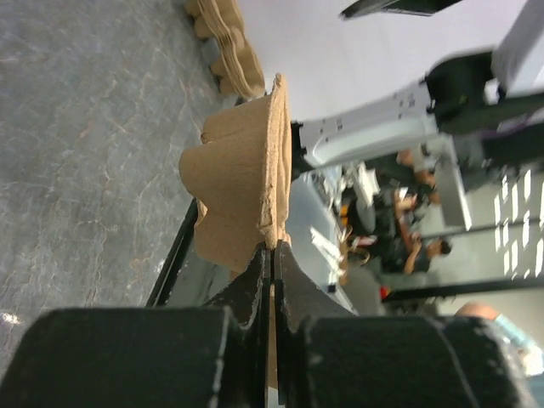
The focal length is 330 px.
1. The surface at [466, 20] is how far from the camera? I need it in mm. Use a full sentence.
The surface at [466, 20] appears at a camera distance of 662 mm.
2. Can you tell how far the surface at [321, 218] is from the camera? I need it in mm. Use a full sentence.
The distance between the lens and the surface at [321, 218] is 1003 mm.
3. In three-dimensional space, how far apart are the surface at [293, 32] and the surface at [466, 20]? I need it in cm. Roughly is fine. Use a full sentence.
The segment joining the surface at [293, 32] and the surface at [466, 20] has a length of 35 cm.
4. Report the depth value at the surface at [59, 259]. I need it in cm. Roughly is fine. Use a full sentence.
The z-distance from the camera to the surface at [59, 259] is 30 cm.
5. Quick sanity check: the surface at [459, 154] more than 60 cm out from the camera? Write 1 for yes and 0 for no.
1
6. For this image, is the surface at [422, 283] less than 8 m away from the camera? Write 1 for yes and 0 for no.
1
